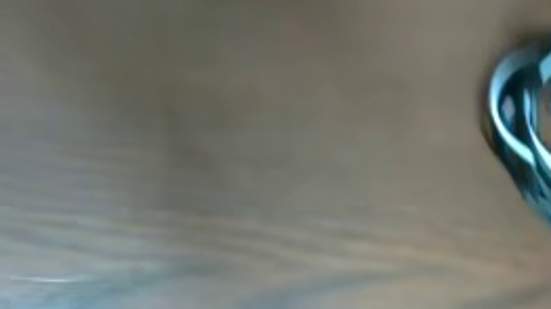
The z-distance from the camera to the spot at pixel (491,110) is 0.382 meters.
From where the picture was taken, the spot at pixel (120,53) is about 0.356 meters away.
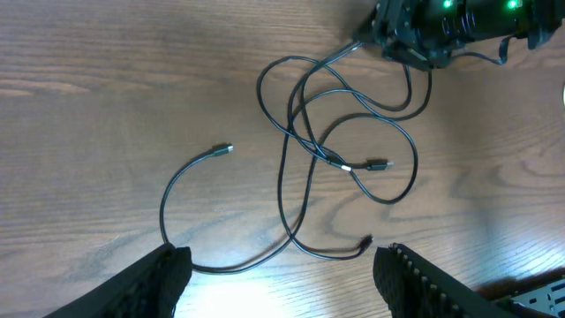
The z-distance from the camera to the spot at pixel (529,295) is 0.449 meters.
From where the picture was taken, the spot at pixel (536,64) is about 0.579 meters away.
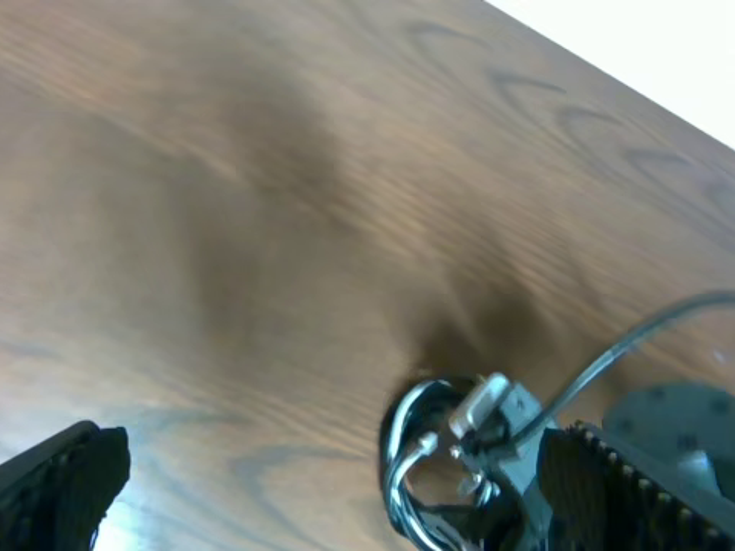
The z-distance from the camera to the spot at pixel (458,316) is 0.472 meters.
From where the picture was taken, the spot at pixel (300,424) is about 0.392 meters away.
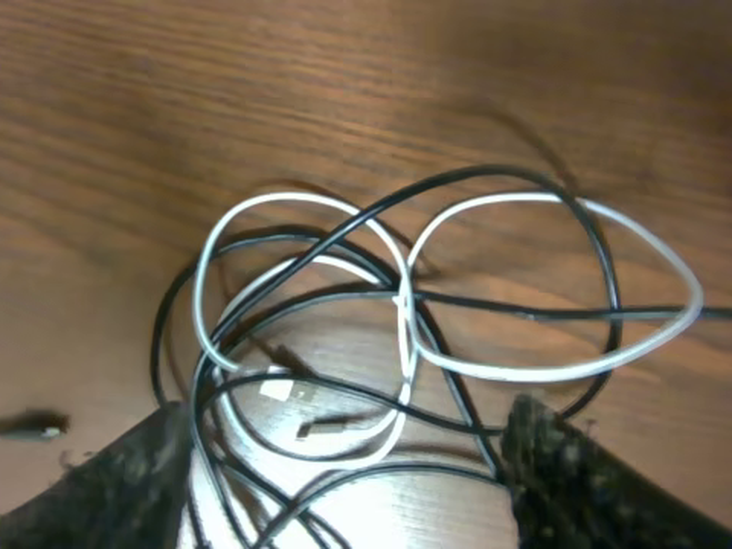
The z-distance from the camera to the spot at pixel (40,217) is 0.248 meters.
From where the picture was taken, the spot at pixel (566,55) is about 0.229 meters away.
